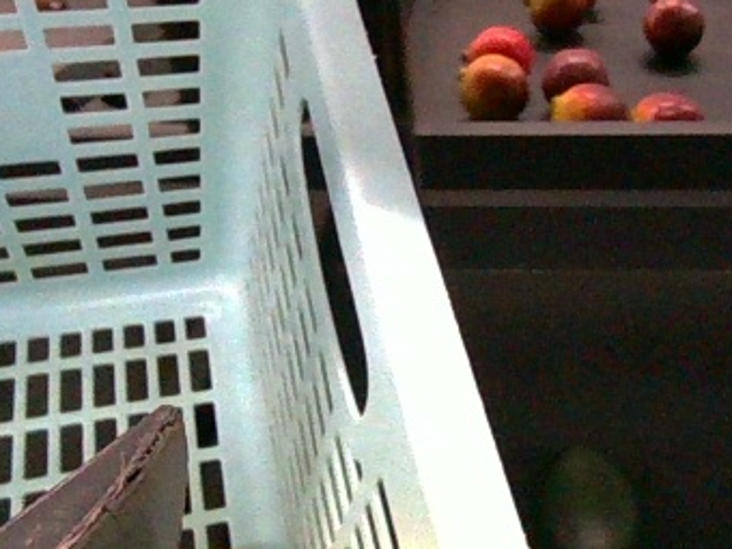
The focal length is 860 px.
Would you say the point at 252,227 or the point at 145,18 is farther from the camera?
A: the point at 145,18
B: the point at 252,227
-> B
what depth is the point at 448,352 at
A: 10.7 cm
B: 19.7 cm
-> B
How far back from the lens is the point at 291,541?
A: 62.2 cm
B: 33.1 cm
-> B
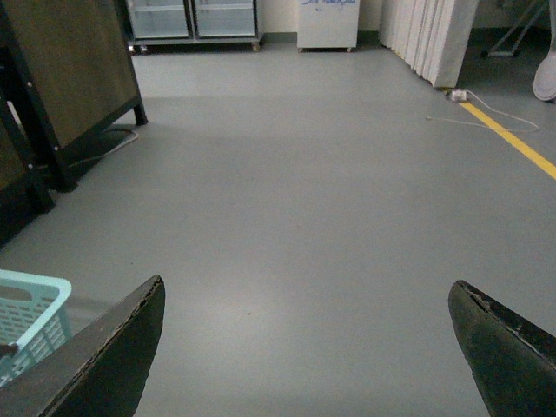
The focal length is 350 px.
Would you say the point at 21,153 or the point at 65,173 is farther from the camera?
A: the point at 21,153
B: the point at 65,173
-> B
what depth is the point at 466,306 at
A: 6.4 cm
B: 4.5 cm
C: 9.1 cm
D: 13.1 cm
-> C
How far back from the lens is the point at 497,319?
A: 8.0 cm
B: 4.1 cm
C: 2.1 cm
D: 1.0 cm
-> A
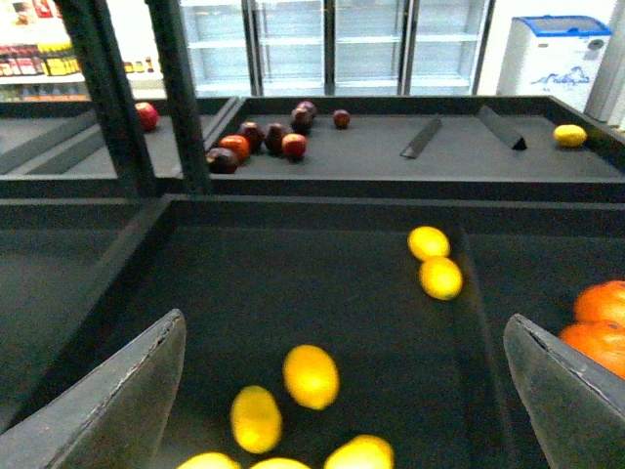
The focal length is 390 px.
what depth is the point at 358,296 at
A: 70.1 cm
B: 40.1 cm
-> A
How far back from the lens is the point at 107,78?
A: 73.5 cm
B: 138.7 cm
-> A
